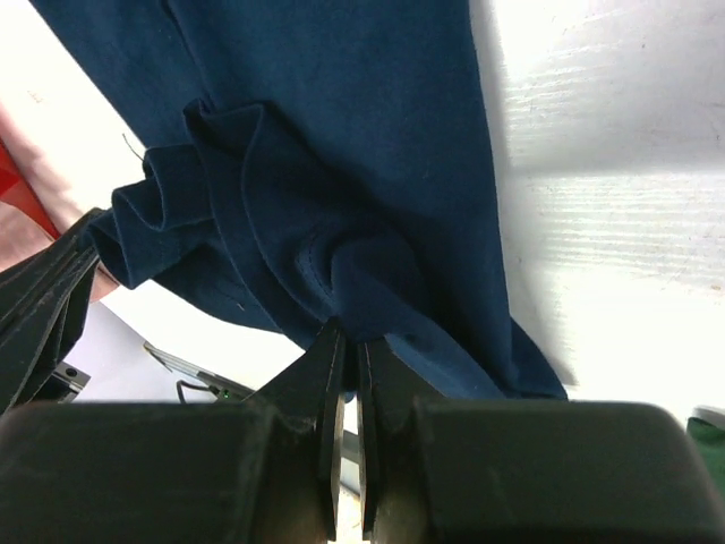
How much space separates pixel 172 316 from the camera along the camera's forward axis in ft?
1.828

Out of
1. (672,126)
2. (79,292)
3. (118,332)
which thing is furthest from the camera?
(118,332)

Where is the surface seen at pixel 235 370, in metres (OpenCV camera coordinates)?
(-0.172, 0.137, 0.611)

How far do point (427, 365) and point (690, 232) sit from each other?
0.089 m

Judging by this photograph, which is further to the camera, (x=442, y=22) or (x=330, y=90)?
(x=330, y=90)

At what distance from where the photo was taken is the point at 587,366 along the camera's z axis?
196mm

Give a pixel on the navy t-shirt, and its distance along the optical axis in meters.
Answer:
(373, 113), 0.136 meters

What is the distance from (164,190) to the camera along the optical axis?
0.169 m

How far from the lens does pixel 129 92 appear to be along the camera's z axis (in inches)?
7.83

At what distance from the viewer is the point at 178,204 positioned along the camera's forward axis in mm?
171

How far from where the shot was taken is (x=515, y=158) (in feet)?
0.447

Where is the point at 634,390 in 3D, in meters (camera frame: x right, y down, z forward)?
(0.120, 0.052, 0.192)

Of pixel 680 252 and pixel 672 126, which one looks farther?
pixel 680 252

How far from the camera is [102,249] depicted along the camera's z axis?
0.650 feet

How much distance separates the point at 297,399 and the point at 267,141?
107 mm

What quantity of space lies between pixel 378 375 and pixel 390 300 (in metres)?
0.047

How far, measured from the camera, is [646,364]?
176mm

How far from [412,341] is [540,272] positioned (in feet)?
0.196
